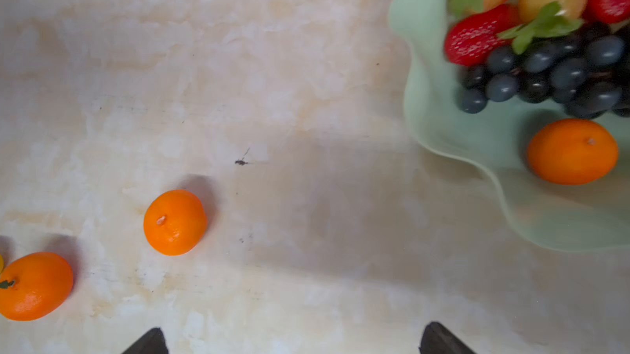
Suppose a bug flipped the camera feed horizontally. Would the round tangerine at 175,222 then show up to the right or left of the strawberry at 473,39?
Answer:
right
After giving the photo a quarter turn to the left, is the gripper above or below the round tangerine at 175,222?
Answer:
above
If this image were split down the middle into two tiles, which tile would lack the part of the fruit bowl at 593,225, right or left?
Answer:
left
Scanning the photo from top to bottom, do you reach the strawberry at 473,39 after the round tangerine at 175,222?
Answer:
no
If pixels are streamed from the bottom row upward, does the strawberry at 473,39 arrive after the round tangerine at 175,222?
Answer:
yes
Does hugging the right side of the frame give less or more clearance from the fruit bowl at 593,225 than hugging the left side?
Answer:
less
